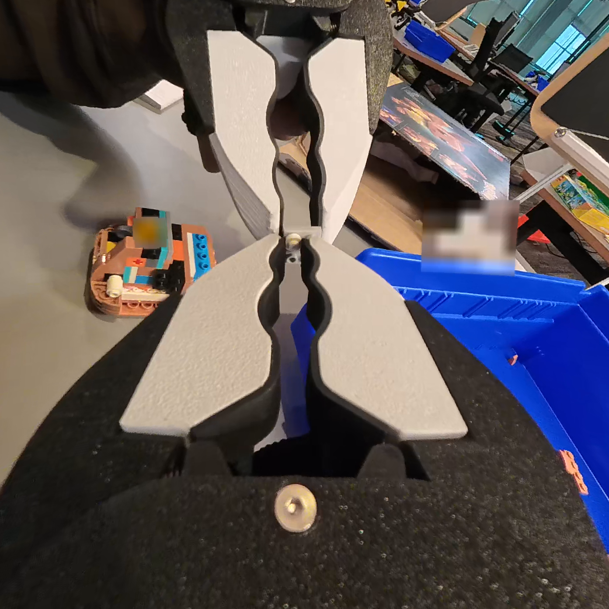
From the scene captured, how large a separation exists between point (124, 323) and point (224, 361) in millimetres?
164

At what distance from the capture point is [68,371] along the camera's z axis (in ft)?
0.615

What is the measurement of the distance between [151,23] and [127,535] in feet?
0.800

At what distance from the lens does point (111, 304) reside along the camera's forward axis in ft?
0.637

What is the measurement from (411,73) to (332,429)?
17.733 feet

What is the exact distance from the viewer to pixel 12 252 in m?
0.203

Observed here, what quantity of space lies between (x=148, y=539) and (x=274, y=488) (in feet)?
0.057

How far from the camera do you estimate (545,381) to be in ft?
1.201

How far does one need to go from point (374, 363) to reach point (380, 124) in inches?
20.45

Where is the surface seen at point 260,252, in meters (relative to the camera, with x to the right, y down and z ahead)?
(-0.015, -0.018, 0.113)

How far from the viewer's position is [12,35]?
0.210m

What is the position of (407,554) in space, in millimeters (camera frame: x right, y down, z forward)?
(13, 32, 51)

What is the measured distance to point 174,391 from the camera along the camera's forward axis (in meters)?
0.072

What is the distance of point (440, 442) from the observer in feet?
0.221

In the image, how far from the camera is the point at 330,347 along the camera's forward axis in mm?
83

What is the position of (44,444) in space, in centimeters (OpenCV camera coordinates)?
(-4.5, 2.3, 6.3)

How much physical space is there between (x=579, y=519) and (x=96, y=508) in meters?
0.071

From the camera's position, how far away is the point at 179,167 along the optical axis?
1.021 ft
